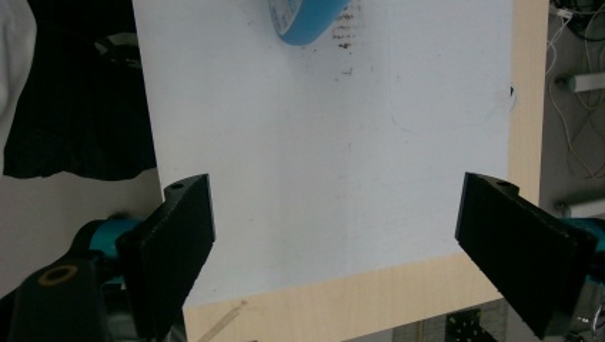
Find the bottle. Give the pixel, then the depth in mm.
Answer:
(307, 17), 255 mm

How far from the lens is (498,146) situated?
18.42 inches

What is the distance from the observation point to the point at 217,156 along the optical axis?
0.372 metres

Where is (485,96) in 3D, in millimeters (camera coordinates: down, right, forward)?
(-111, 270, 450)

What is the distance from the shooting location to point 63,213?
3.065 ft

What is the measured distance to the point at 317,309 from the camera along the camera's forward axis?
17.80 inches

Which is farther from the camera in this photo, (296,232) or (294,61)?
(296,232)

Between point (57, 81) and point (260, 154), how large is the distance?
29.2 cm

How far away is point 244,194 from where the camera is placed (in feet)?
1.266

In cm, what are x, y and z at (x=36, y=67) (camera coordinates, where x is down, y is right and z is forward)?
(-13.6, -34.6, 40.1)

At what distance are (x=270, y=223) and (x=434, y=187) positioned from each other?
24.3cm

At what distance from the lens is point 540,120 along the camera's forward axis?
50.6cm

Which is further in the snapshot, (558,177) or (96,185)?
(558,177)

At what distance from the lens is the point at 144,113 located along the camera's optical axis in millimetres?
448

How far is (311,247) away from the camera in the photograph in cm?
41.7

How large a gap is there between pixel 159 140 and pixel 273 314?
0.280 m

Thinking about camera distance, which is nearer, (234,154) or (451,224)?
(234,154)

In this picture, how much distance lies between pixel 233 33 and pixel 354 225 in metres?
0.288
